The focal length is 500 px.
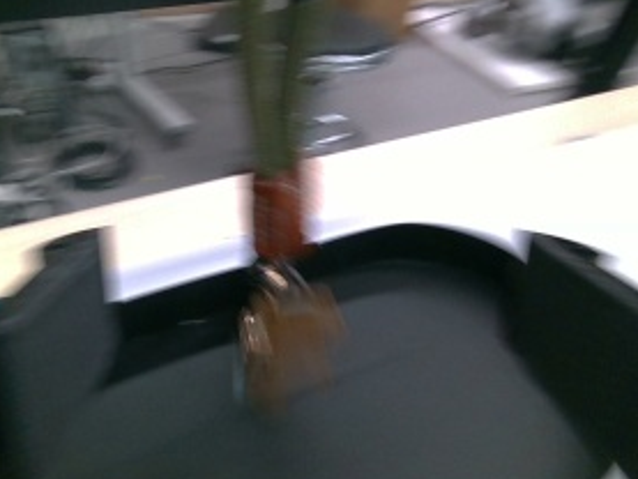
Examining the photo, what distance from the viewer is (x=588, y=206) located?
15.19 inches

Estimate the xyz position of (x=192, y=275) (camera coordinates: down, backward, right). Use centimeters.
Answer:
(2.2, -29.7, -7.7)

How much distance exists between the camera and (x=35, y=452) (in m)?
0.066

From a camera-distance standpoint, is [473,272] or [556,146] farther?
[556,146]

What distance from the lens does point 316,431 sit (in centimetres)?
22.5

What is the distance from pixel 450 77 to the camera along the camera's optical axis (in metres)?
2.187

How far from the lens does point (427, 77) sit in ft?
7.092

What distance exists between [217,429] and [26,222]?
119.2cm

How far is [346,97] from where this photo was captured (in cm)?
194.2

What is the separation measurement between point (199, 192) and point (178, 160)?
1182mm

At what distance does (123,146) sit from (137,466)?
139.5cm

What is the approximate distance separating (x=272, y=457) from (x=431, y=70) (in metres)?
2.226

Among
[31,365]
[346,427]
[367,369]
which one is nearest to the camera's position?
[31,365]

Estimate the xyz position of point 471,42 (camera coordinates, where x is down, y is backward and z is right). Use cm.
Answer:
(-90.9, -238.1, 69.1)

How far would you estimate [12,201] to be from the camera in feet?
3.964

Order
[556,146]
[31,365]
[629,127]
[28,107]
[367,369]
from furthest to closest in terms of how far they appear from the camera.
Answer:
[28,107] > [629,127] > [556,146] > [367,369] > [31,365]

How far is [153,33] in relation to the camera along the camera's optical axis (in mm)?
2147

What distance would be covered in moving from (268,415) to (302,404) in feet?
0.057

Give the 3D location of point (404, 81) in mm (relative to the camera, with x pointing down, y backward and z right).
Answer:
(-649, -2100, 343)

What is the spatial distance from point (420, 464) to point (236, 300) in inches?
4.47

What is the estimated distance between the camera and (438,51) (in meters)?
2.371

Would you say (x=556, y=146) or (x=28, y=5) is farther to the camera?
(x=556, y=146)

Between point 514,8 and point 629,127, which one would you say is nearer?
point 629,127
